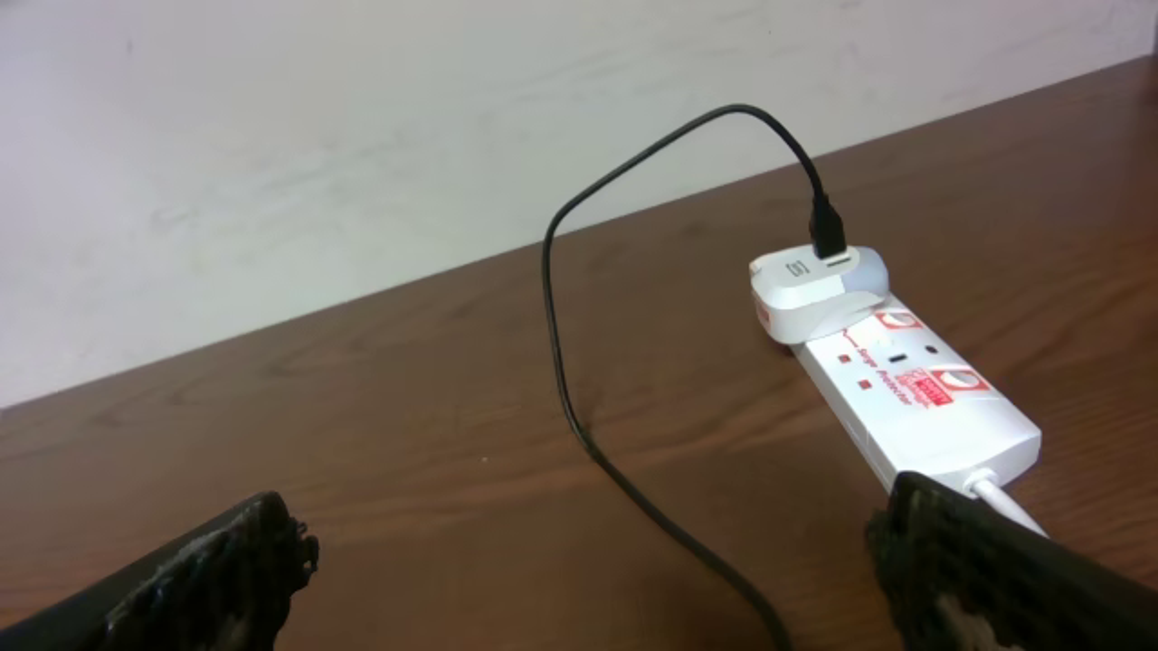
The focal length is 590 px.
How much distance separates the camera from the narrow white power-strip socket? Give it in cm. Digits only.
25.6
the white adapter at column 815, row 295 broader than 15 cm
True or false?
false
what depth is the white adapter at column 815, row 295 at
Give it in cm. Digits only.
31.6
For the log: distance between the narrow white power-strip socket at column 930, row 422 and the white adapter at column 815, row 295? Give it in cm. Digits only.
8.8
